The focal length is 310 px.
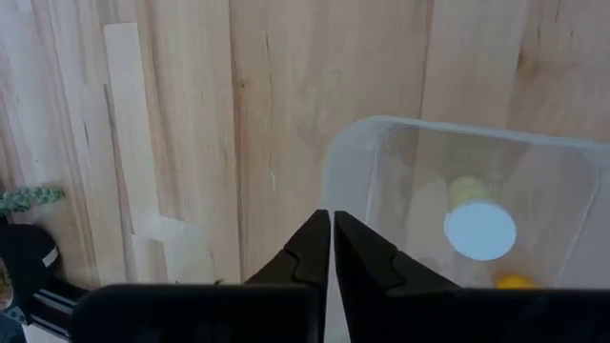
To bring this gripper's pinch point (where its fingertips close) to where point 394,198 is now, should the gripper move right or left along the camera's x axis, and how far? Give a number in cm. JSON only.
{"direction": "right", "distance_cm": 5.0}

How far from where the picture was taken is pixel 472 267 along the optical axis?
0.677 feet

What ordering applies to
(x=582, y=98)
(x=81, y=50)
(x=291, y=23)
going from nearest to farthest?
1. (x=582, y=98)
2. (x=291, y=23)
3. (x=81, y=50)

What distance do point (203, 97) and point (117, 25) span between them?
0.106 meters

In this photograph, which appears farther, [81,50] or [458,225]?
[81,50]

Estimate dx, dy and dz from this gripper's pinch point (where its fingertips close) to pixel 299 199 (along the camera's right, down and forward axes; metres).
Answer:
(-0.016, 0.001, 0.133)

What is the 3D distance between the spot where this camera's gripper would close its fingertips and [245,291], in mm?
76

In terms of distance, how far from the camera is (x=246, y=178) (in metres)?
0.256

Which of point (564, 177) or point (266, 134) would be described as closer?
point (564, 177)

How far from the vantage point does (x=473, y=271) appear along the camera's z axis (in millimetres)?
207

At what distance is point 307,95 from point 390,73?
0.058 meters

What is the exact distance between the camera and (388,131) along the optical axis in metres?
0.205

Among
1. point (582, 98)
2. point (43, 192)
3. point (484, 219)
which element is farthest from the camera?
point (43, 192)

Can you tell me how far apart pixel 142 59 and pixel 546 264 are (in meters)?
0.339

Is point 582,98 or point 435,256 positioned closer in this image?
point 582,98

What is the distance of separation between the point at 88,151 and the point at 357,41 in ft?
0.978

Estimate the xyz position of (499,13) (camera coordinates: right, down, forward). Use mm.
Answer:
(106, -88, 167)

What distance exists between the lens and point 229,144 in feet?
0.833

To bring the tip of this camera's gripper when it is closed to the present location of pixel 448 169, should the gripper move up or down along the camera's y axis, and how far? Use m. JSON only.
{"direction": "up", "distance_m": 0.023}

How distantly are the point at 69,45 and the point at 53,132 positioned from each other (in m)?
0.102

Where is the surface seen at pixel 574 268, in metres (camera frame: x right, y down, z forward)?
(0.162, 0.057, 0.184)

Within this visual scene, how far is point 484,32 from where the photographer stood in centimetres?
17.2

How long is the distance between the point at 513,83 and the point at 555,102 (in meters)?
0.024

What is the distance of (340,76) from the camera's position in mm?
207

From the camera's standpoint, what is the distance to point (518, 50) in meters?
0.168

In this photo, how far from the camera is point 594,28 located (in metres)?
0.155

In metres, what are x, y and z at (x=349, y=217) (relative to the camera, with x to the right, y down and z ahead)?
(0.014, 0.014, 0.099)
